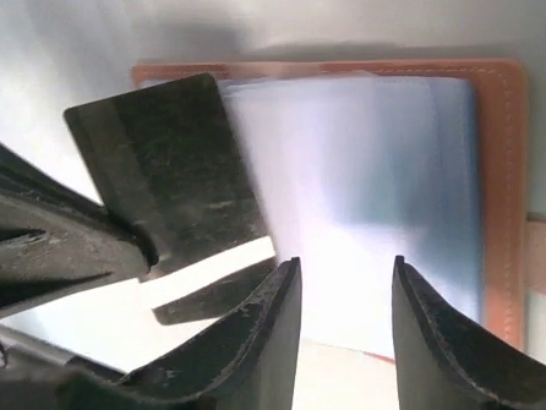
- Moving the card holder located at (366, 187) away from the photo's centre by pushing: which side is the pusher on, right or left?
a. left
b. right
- a
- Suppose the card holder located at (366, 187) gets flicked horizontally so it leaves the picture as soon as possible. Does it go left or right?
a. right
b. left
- a
